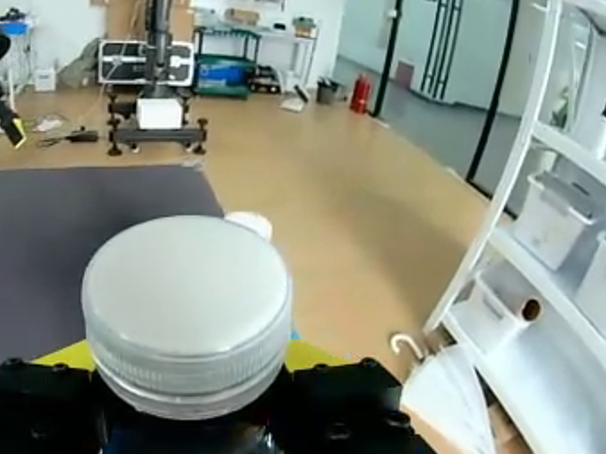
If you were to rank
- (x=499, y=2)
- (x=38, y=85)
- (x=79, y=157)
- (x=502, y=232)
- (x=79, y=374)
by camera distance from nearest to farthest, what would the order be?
(x=79, y=374)
(x=502, y=232)
(x=79, y=157)
(x=499, y=2)
(x=38, y=85)

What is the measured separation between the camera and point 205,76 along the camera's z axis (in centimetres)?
369.4

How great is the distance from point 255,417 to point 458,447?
144.4cm

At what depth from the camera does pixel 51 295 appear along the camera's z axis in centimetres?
39.7

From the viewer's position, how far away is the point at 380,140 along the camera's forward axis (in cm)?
366.0

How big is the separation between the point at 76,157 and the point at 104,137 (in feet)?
1.173

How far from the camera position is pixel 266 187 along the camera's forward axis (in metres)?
2.392

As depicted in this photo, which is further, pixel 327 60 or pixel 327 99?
pixel 327 60

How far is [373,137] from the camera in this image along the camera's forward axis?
3.692 metres

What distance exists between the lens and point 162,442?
75 mm

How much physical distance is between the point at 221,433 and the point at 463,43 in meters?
3.867

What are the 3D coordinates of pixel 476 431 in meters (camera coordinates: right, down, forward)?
(0.667, 0.723, 1.124)

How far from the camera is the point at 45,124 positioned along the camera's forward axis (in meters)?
2.386

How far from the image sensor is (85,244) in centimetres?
49.1

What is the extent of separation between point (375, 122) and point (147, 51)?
269.2 cm

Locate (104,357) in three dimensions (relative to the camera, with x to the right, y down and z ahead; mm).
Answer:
(-38, 27, 65)

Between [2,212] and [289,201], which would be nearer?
[2,212]

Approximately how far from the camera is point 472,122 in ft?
10.645

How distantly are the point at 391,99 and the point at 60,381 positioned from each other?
4.420 meters

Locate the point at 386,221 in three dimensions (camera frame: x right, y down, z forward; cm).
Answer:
(53.9, -2.9, 240.3)

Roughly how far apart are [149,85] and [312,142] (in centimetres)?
145.0

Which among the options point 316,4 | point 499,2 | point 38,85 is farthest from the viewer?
point 316,4
